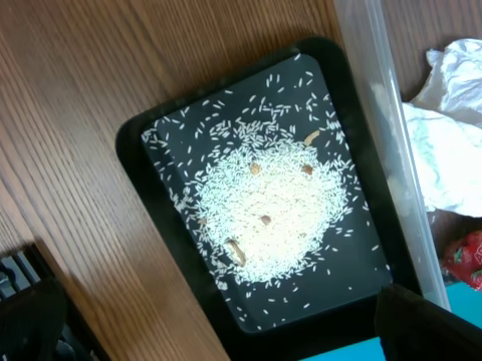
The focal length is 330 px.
The black tray at [346, 289] is located 28.1 cm from the end effector's fingertips.
With respect to the fingers, the red snack wrapper is located on the right.
Along the tool axis, the red snack wrapper sits beyond the tool tip by 14.5 cm.
